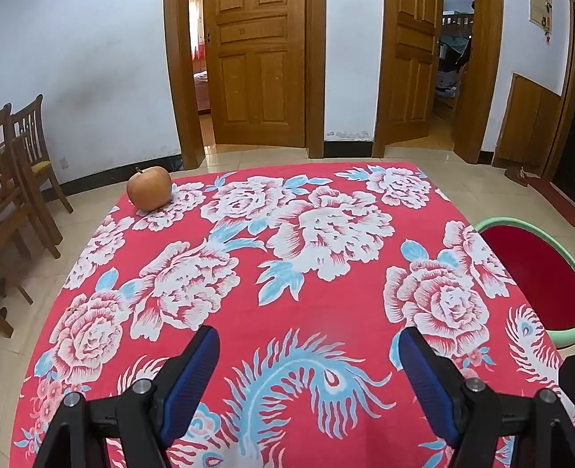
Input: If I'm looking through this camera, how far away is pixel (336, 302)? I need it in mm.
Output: It's about 238 mm away.
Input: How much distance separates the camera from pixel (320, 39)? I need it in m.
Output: Pixel (320, 39) sits about 1.378 m away.
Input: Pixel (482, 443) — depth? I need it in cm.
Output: Pixel (482, 443) sits about 3.9 cm away.
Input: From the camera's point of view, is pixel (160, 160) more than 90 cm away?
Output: Yes
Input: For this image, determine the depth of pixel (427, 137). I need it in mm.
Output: 2343 mm from the camera.
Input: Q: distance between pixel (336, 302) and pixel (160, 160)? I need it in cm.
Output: ~195.7 cm
